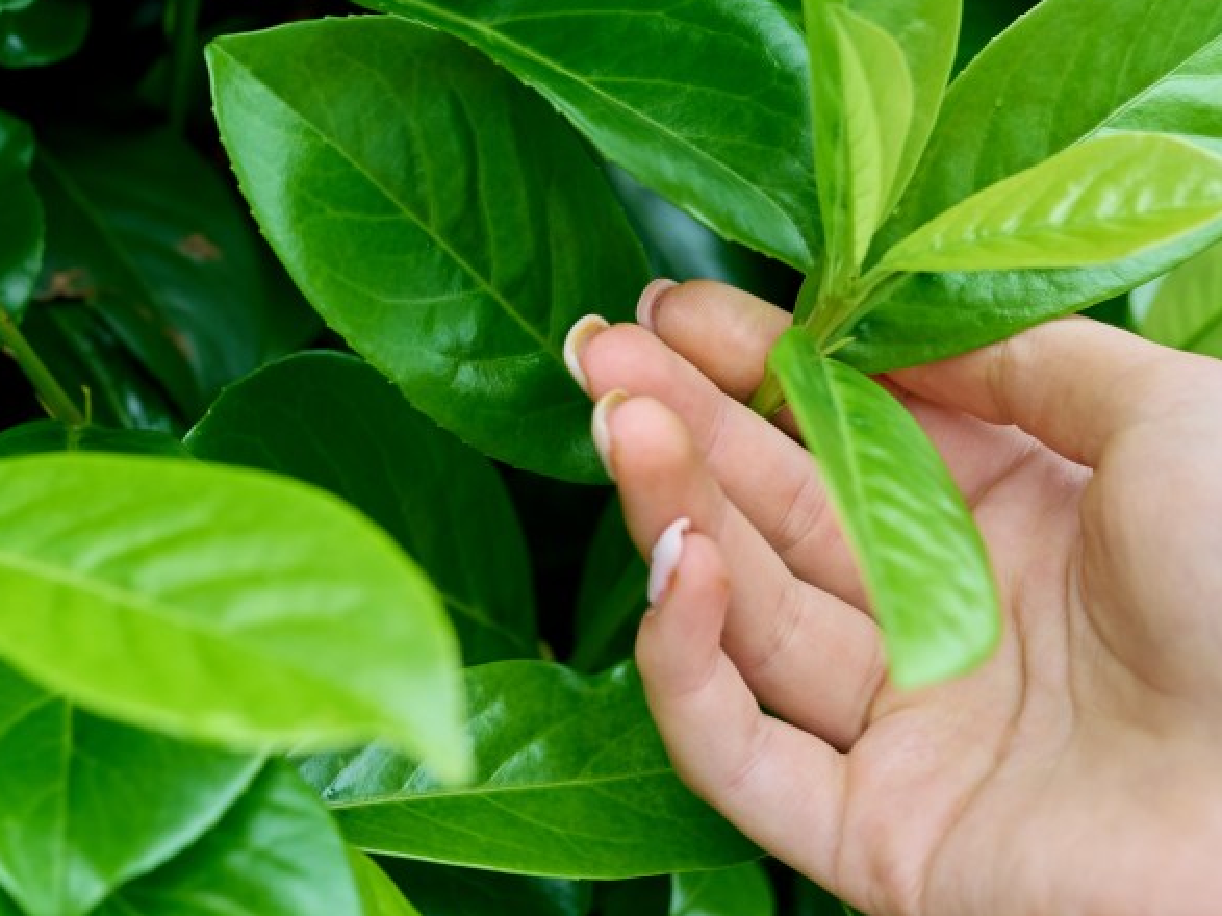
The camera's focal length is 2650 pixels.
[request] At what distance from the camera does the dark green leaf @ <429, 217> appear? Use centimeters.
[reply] 42.0
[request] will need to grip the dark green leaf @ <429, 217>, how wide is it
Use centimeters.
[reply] 4.8
